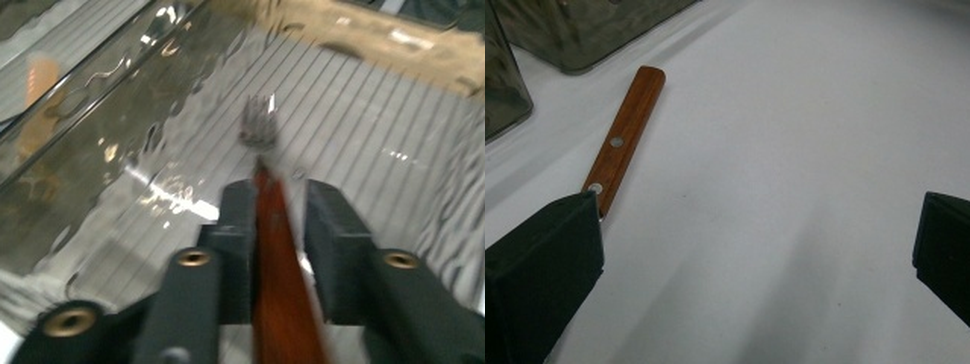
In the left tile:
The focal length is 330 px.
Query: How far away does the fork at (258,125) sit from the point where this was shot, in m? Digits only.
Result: 0.220
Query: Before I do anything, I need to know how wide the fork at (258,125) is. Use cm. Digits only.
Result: 2.3
